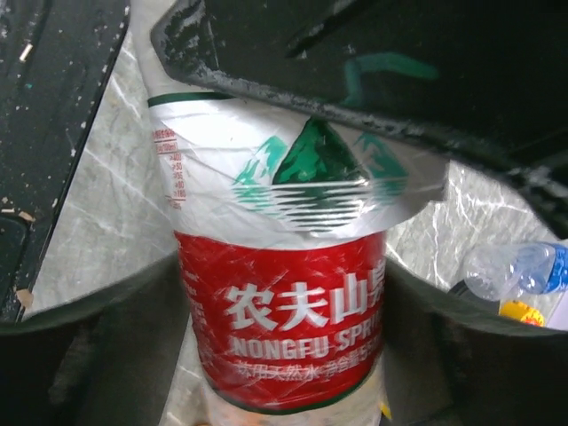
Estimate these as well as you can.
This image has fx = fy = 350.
Q1. Hit the bottle at [500, 271] from its right side, as seen in the image: would it move toward the picture's middle?
A. yes B. no
A1. A

Q2. If this image were projected onto a see-through screen, is the bottle at [500, 271] on the right or left for viewers behind the screen?
A. left B. right
A2. A

